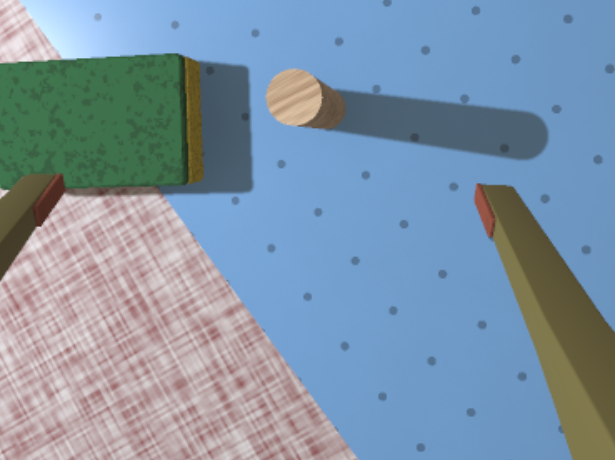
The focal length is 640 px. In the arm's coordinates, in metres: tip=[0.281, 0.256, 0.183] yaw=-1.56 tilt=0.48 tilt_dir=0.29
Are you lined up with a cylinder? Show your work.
Cylinder: at (304, 100)
Spot straight below the gripper: (340, 163)
Gap right in the picture ≈ -0.004 m
Gap up in the picture ≈ 0.023 m
Picture right, in the arm's axes = (cos(yaw), sin(yaw)) = (cos(-1.56), sin(-1.56)) = (0.011, -1.000)
Picture up, in the arm's axes = (-sin(yaw), cos(yaw)) = (1.000, 0.011)
Move = gap right × picture right + gap up × picture up = -0.004 × (0.011, -1.000) + 0.023 × (1.000, 0.011) = (0.023, 0.004) m
Target = tip + move = (0.281, 0.256) + (0.023, 0.004) = (0.304, 0.260) m
Distance to move = √(0.023² + 0.004²) = 0.023 m
Lined up (within 0.02 m)? 0.023 ≥ 0.02, so no
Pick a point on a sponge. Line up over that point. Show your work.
Sponge: at (100, 120)
Spot straight below the gripper: (340, 163)
Gap right in the picture ≈ -0.101 m
Gap up in the picture ≈ 0.017 m
Picture right, in the arm's axes = (cos(yaw), sin(yaw)) = (cos(-1.56), sin(-1.56)) = (0.011, -1.000)
Picture up, in the arm's axes = (-sin(yaw), cos(yaw)) = (1.000, 0.011)
Move = gap right × picture right + gap up × picture up = -0.101 × (0.011, -1.000) + 0.017 × (1.000, 0.011) = (0.016, 0.101) m
Target = tip + move = (0.281, 0.256) + (0.016, 0.101) = (0.297, 0.357) m
Distance to move = √(0.016² + 0.101²) = 0.102 m
Already lined up (within 0.02 m)? 0.102 ≥ 0.02, so no
